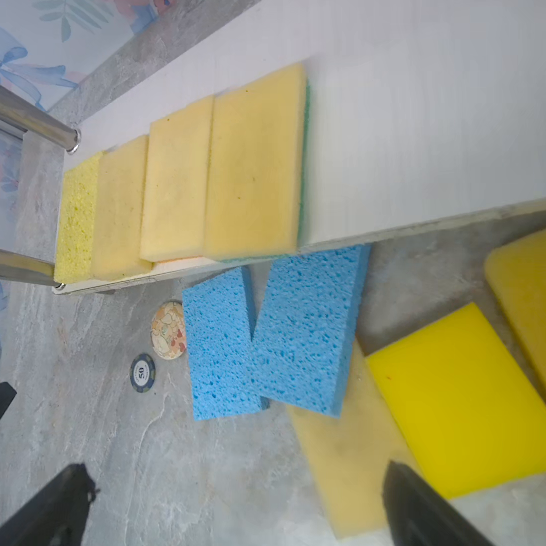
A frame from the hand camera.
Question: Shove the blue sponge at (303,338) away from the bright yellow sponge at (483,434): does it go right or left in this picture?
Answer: Left

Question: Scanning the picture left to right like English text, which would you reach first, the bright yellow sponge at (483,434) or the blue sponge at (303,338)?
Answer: The blue sponge

